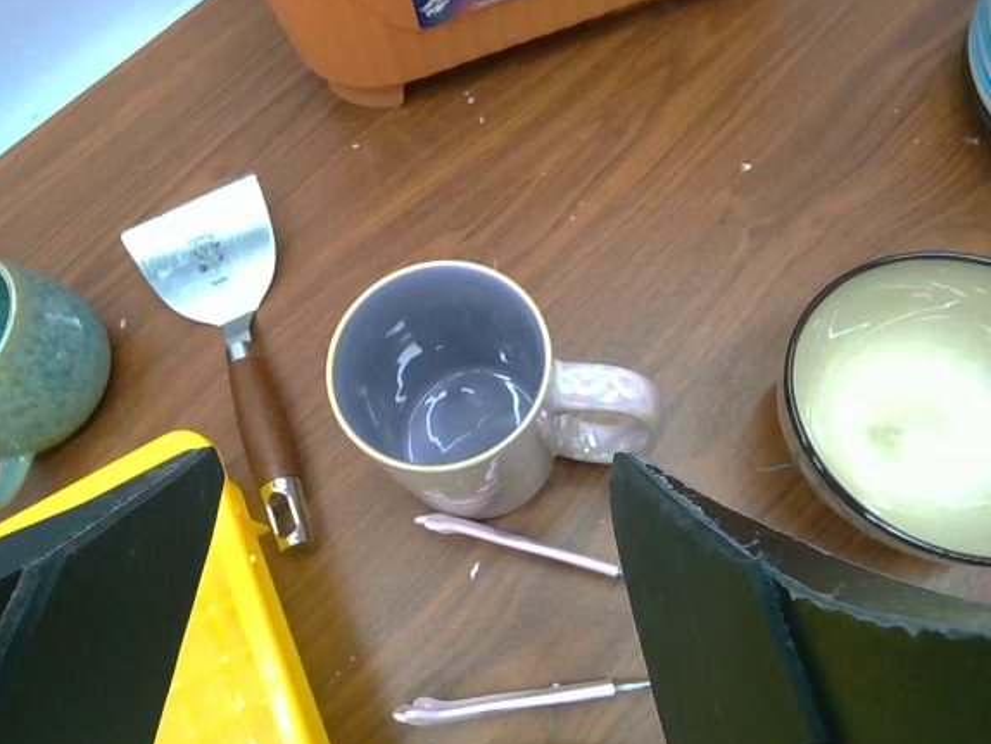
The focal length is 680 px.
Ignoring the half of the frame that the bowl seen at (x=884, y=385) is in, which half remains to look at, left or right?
left

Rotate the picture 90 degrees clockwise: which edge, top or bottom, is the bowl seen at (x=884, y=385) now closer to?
bottom

